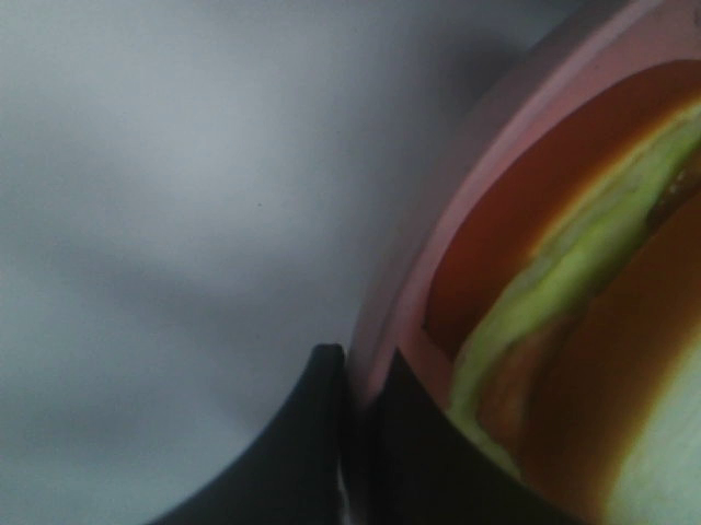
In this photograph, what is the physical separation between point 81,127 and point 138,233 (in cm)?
3.8

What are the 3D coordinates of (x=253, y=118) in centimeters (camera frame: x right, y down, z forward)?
(-3.3, -4.2, 19.0)

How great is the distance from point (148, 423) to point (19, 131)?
0.118m

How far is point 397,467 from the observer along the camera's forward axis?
73mm

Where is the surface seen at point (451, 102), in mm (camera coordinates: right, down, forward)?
(42, -57, 225)

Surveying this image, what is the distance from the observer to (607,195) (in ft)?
0.298

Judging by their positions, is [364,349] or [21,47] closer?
[364,349]

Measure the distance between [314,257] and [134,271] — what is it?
0.068 meters

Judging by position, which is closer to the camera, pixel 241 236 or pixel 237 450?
pixel 241 236

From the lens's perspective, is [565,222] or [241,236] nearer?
[565,222]

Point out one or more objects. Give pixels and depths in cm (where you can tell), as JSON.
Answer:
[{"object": "pink plate", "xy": [438, 209]}, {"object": "sandwich", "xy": [570, 264], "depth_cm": 9.3}]

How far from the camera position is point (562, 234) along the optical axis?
0.298ft

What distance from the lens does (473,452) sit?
0.076 m

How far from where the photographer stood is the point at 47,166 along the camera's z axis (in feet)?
0.546

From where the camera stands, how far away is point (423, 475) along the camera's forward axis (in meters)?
0.070

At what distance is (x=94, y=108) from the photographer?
0.167 m

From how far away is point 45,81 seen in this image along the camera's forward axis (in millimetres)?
158

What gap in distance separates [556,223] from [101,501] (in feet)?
0.696
